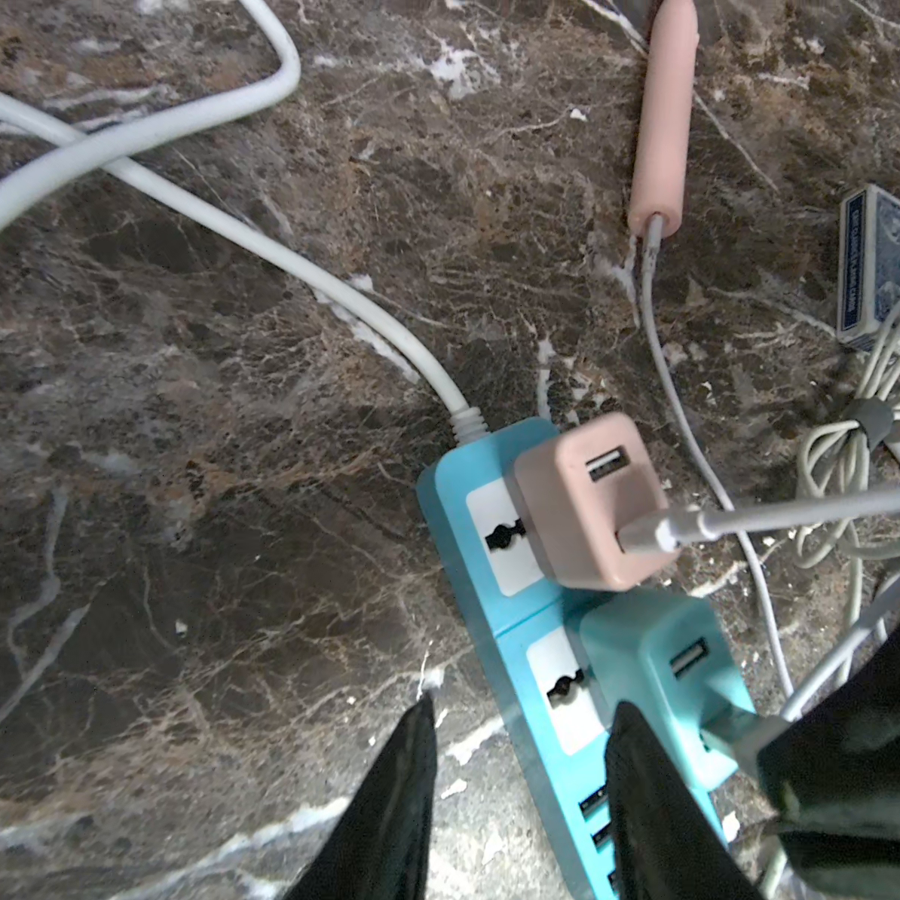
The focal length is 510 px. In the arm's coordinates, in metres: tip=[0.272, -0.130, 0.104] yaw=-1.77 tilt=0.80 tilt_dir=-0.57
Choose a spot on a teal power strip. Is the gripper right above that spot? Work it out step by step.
Teal power strip: at (518, 610)
Going straight down, the gripper lands at: (422, 659)
Error right in the image ≈ 0.024 m
Error up in the image ≈ 0.016 m
Image right, in the arm's axes = (cos(yaw), sin(yaw)) = (cos(-1.77), sin(-1.77)) = (-0.198, -0.980)
Image up, in the arm's axes = (-sin(yaw), cos(yaw)) = (0.980, -0.198)
Move = error right × image right + error up × image up = 0.024 × (-0.198, -0.980) + 0.016 × (0.980, -0.198) = (0.011, -0.027) m
Target = tip + move = (0.272, -0.130) + (0.011, -0.027) = (0.283, -0.157) m
Length of the move = √(0.011² + (-0.027)²) = 0.029 m
Lined up (within 0.02 m)? 0.029 ≥ 0.02, so no
